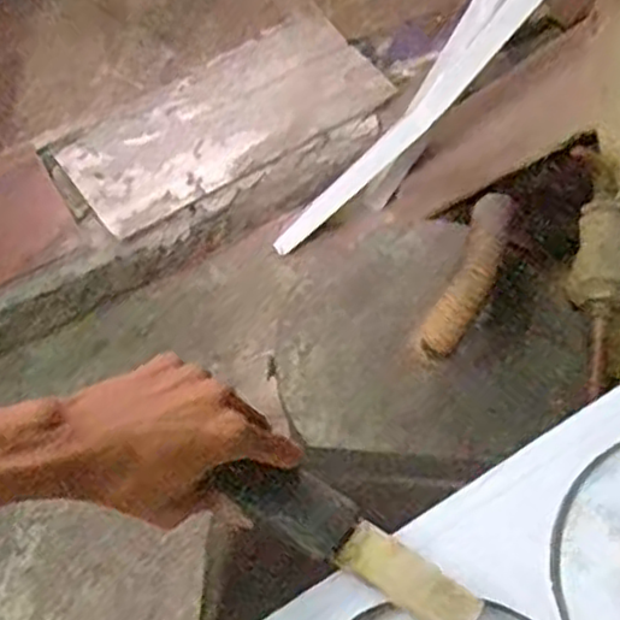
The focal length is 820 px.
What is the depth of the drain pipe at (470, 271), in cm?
96.8
